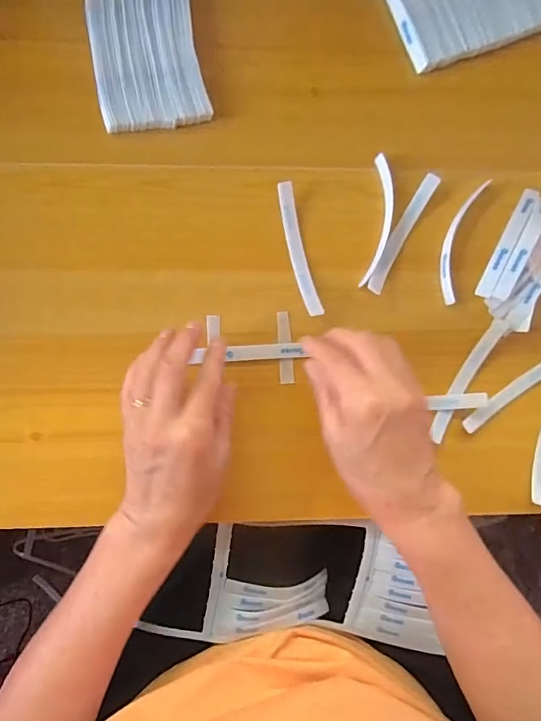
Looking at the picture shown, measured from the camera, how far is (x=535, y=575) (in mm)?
917

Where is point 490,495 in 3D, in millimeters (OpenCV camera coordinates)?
(180, 118, 410)

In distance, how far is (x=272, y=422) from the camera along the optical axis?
39.6cm

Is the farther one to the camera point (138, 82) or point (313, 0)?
point (313, 0)

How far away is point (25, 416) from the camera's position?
36.4 cm

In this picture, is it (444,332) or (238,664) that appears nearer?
(238,664)

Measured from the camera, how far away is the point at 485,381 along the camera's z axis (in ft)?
1.399

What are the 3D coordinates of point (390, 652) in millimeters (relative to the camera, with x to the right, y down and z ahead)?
(104, 266, 415)

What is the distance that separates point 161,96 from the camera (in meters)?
0.402

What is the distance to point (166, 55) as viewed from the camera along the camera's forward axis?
0.407 metres

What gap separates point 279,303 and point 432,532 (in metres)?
0.212

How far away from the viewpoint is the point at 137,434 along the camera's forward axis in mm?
323

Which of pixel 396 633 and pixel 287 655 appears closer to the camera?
pixel 287 655

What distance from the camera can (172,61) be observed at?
1.336 feet

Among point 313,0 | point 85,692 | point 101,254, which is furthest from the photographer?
point 313,0

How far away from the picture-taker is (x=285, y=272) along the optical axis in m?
0.413

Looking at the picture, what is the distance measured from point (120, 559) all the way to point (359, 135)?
1.346ft

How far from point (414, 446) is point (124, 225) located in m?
0.292

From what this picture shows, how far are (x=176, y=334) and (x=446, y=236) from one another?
0.251 metres

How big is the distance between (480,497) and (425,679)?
0.165 meters

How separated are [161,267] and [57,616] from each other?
0.285 metres

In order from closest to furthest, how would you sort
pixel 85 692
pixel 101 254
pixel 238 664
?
pixel 85 692 → pixel 238 664 → pixel 101 254

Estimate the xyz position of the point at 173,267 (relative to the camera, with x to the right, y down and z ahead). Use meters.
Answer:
(-0.087, -0.075, 0.408)
